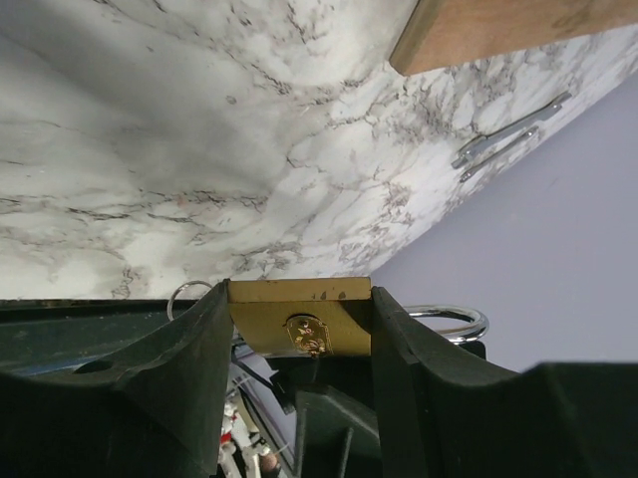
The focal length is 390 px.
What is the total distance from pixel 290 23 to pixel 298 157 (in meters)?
0.098

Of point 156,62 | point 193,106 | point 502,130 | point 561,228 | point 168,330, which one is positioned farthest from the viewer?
point 561,228

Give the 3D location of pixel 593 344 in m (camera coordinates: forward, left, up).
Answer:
(0.714, -0.503, -0.186)

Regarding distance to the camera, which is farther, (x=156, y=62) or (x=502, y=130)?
(x=502, y=130)

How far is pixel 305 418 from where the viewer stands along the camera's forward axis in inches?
6.80

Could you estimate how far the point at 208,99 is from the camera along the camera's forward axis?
0.533 feet

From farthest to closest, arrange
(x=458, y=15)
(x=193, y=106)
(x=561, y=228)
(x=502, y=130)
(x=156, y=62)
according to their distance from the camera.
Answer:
(x=561, y=228) > (x=502, y=130) > (x=458, y=15) > (x=193, y=106) > (x=156, y=62)

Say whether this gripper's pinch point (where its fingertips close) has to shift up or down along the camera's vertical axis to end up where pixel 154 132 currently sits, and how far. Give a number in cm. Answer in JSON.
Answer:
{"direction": "up", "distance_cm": 6.4}

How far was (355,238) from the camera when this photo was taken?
50.0 cm

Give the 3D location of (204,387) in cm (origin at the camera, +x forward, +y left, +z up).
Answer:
(9.3, 2.8, -3.5)

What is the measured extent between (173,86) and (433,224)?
694mm

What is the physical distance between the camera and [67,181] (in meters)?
0.154

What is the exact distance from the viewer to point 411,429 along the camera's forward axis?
77 mm

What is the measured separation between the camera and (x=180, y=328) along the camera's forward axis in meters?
0.097

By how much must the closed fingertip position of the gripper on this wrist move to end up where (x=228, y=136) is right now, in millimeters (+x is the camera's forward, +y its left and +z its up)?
(41, 39, 71)

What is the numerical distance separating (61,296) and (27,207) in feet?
0.272

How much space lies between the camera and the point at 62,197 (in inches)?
6.26

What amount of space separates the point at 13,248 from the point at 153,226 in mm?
64

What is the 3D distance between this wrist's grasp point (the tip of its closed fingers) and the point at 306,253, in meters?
0.279

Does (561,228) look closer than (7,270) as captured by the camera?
No

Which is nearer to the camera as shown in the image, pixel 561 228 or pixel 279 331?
pixel 279 331

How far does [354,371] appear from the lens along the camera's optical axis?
0.740ft

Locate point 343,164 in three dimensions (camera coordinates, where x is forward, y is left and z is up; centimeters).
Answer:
(29.5, -1.6, 6.0)

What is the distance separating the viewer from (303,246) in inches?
15.86

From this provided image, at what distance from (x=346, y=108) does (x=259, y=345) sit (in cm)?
14.8

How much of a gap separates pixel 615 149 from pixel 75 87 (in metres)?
0.899

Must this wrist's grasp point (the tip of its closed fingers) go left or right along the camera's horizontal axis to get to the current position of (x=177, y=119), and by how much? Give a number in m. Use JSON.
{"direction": "left", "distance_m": 0.053}
